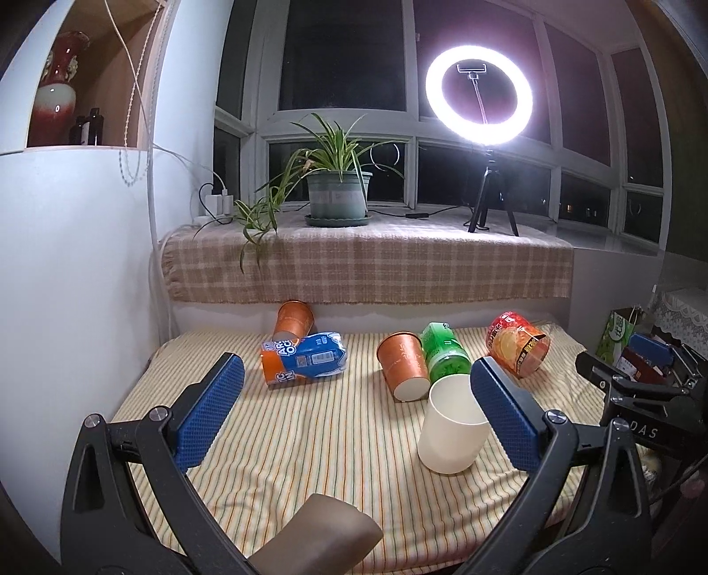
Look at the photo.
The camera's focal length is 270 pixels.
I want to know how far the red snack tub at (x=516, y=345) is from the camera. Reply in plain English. About 0.362 m from the camera.
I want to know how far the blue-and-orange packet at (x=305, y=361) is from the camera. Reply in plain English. About 0.361 m from the camera.
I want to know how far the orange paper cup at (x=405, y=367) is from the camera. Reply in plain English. About 0.336 m from the camera.
